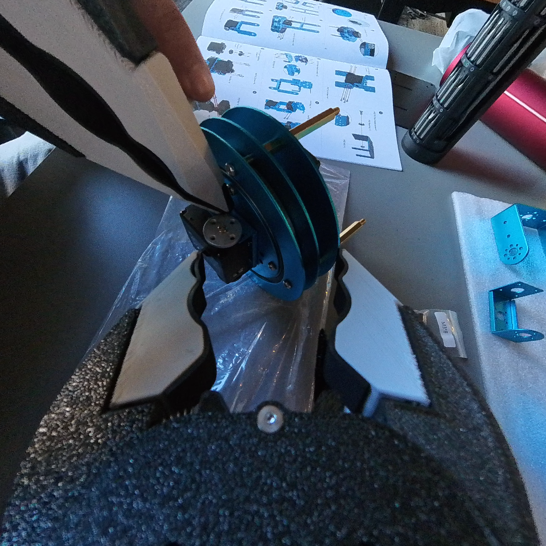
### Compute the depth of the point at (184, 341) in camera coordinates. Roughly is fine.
7 cm

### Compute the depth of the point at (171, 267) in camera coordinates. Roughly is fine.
20 cm

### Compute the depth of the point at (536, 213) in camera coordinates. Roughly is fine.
24 cm

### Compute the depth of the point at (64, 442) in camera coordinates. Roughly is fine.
5 cm

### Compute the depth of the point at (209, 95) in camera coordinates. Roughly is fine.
10 cm

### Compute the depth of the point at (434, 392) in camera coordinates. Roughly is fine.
6 cm

